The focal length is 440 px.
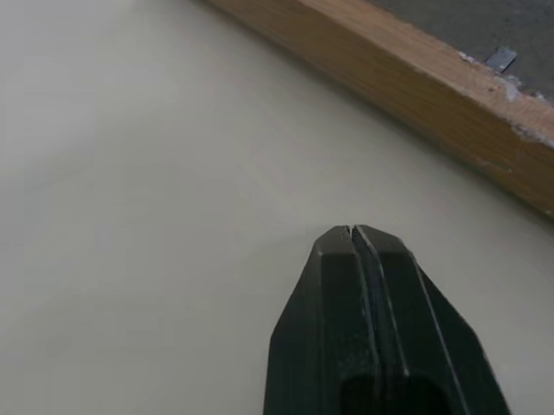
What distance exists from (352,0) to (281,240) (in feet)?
0.211

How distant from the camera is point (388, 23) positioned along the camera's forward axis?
0.103 metres

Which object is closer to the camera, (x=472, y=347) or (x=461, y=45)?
(x=472, y=347)

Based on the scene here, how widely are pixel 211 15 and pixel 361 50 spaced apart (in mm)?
70

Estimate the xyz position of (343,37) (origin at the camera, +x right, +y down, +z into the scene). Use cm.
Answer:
(1.7, -4.3, 10.8)

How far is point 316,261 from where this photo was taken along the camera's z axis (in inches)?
2.86

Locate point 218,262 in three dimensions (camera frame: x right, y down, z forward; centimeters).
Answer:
(-1.4, 1.4, 10.8)

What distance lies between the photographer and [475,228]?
104mm

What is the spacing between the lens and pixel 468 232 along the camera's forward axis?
0.104 meters

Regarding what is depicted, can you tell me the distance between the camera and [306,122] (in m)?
0.126

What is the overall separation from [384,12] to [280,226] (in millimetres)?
59

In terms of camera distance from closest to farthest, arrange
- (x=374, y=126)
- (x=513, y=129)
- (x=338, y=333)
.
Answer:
(x=338, y=333) < (x=513, y=129) < (x=374, y=126)

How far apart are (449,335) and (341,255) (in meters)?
0.021

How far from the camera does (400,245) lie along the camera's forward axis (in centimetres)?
8.2

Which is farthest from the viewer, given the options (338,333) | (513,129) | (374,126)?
(374,126)

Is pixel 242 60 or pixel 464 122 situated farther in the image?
pixel 242 60

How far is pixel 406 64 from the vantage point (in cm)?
9.7

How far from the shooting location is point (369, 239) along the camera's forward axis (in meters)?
0.080

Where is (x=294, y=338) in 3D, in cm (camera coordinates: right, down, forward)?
(0.3, 2.0, 6.4)

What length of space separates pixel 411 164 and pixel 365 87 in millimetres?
24

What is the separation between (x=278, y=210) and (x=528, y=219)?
0.062 m

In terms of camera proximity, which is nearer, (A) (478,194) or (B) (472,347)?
(B) (472,347)

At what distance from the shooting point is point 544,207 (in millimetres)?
90
